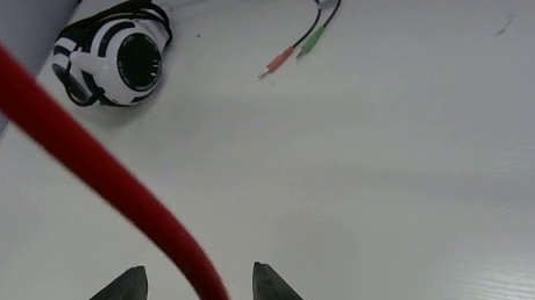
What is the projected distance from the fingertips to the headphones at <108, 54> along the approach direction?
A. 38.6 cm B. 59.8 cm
A. 38.6 cm
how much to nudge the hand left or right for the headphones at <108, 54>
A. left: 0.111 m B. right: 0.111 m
A. left: 0.111 m
